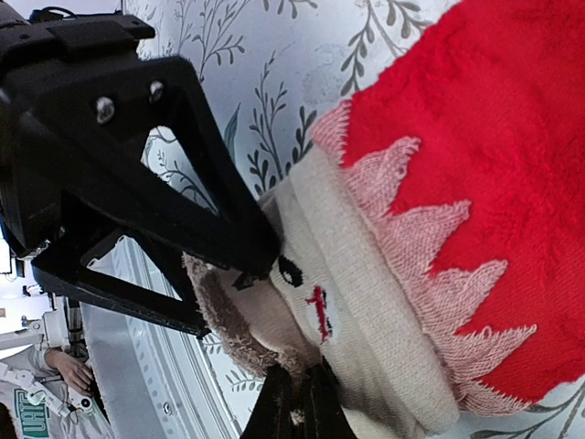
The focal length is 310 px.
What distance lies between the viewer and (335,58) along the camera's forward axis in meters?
0.092

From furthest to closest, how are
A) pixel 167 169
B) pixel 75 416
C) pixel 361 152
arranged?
pixel 75 416
pixel 167 169
pixel 361 152

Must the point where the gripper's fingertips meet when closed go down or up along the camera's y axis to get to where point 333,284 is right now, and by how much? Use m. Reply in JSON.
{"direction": "up", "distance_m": 0.036}

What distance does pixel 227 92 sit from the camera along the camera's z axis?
13.4cm

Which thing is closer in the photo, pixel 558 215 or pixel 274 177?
pixel 558 215

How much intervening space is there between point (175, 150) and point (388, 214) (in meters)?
0.146

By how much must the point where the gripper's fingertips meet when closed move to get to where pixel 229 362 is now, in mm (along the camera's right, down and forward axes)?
(-31, 15, 39)

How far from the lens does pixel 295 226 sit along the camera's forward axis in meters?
0.085

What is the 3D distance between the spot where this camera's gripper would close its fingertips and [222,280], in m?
0.041

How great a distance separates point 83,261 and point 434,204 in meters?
0.118

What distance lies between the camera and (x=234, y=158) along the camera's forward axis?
0.423 feet

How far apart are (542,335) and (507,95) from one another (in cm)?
4.6

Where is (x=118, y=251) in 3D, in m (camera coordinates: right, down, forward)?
(-0.161, 0.031, 0.255)

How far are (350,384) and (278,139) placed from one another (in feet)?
0.275

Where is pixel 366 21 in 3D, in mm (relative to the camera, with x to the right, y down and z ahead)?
(23, -62, 84)

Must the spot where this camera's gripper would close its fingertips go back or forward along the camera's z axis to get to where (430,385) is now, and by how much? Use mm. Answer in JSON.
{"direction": "back", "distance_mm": 39}

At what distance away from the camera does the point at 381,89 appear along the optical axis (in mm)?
61

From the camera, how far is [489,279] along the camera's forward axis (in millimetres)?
50

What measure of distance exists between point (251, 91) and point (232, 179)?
1.93 inches

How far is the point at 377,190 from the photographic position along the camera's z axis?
0.061 m

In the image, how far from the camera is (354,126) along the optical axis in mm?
63

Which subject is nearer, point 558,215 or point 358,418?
point 558,215

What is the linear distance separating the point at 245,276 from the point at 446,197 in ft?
0.224

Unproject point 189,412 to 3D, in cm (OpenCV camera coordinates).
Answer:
(-6.7, 12.6, 16.7)

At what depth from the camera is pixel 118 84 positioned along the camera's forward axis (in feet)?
0.235

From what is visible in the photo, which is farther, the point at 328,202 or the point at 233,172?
the point at 233,172

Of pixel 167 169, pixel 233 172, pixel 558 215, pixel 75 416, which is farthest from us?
pixel 75 416
